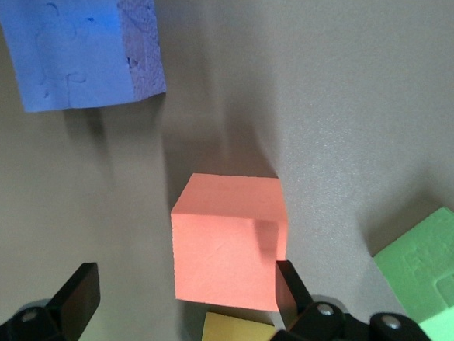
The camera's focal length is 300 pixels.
To set a cup at the far left of the pair in the image, next to which object should it go, the pink block near [229, 220] or the light blue block near [80, 28]? Answer: the light blue block
In the camera image, which side of the green block near [417, 263], right or left, is the one farther from the gripper? Answer: right
On which side of the green block near [417, 263], right or left as the camera sees it, should a brace go so it doesn't tip when the gripper pushes it sideways? Answer: right
The light blue block near [80, 28] would linger in the frame longest under a pan in which direction, left or right? Answer: left
